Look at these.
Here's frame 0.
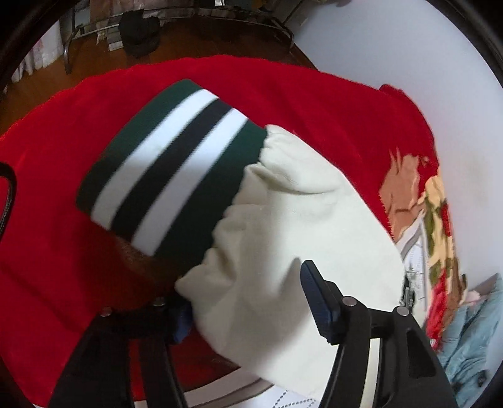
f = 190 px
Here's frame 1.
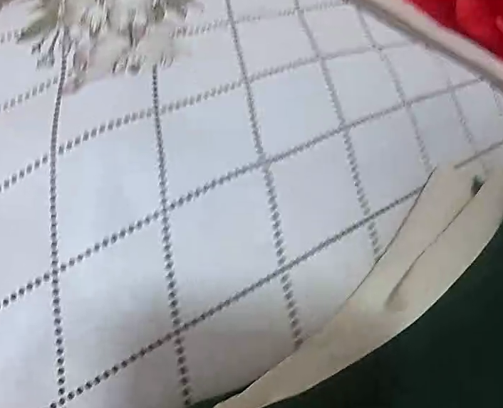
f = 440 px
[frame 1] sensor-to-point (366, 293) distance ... 207 millimetres
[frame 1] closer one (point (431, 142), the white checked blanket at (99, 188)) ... the white checked blanket at (99, 188)
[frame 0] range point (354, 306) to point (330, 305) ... 11 millimetres
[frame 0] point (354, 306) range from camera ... 67 millimetres
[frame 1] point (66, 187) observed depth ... 193 millimetres
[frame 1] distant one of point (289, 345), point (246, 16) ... point (246, 16)
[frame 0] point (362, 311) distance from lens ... 64 millimetres
